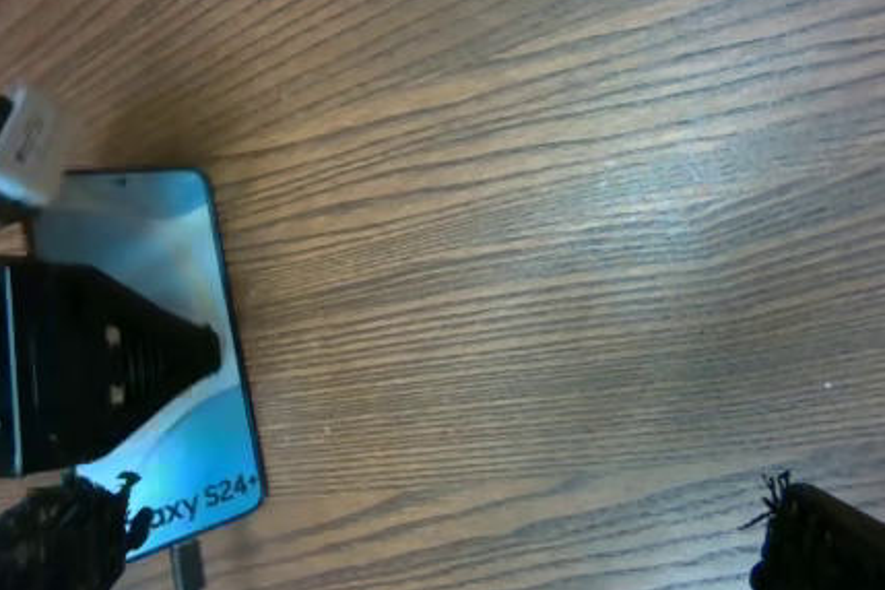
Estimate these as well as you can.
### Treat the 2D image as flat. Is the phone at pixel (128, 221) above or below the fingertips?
Above.

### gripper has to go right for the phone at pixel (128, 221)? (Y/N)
N.

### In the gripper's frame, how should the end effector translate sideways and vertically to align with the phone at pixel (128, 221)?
Left: 13.7 centimetres and down: 2.7 centimetres.

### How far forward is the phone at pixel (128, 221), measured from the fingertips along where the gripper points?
About 19.2 centimetres.

